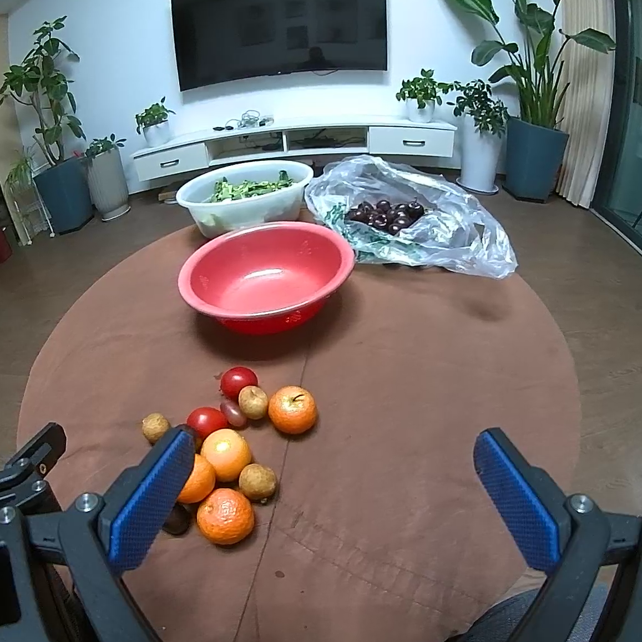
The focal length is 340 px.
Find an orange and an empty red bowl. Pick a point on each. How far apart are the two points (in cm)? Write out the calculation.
Orange: at (226, 516), depth ≈ 18.7 cm
Empty red bowl: at (267, 276), depth ≈ 43.1 cm
Offset in the image plane ≈ 19.1 cm
Depth offset = 43.1 - 18.7 = 24.4 cm
Total distance = √(offset in the image plane² + depth offset²) = √(19.1² + 24.4²) = 31.0 cm
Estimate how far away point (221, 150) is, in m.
1.942
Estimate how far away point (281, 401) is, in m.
0.257
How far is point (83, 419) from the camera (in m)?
0.271
